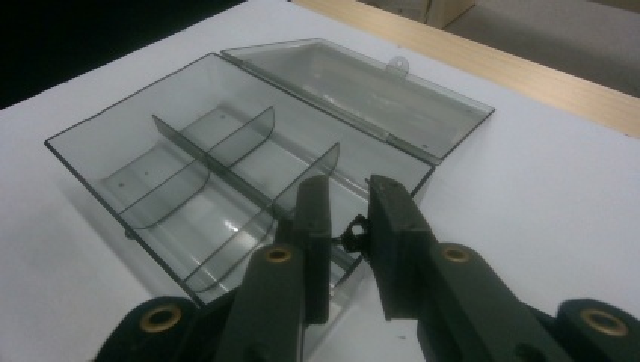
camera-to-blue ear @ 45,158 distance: Not visible
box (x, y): 187,151
